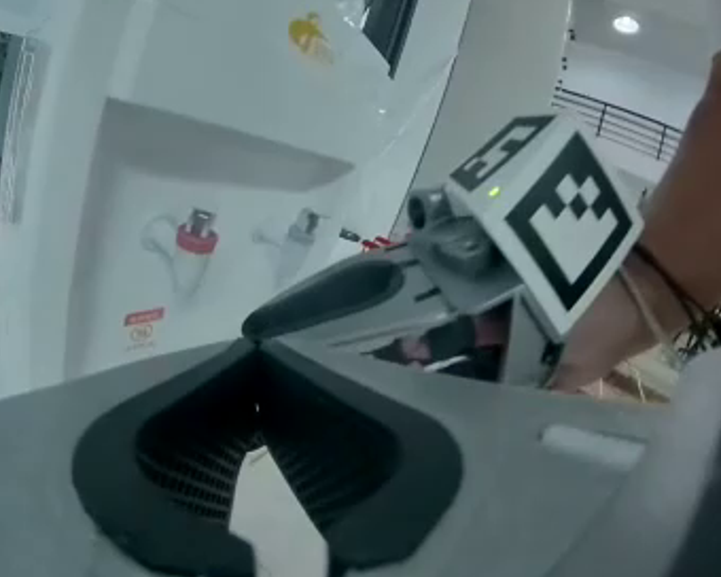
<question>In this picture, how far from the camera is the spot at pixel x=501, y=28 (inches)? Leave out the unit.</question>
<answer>42.1</answer>
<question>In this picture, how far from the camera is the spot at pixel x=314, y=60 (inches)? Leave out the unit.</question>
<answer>7.1</answer>
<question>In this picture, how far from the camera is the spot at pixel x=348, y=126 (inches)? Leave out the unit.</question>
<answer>10.0</answer>
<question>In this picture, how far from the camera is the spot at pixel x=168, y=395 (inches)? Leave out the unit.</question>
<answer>2.6</answer>
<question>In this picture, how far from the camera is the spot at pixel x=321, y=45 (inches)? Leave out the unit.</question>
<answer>7.0</answer>
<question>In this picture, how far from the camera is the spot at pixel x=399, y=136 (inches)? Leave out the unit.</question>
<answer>52.5</answer>
